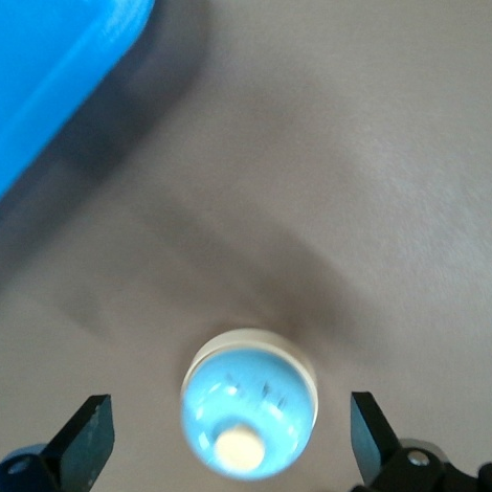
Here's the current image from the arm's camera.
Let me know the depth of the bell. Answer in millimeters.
It's 160mm away.
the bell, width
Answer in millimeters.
roughly 60mm
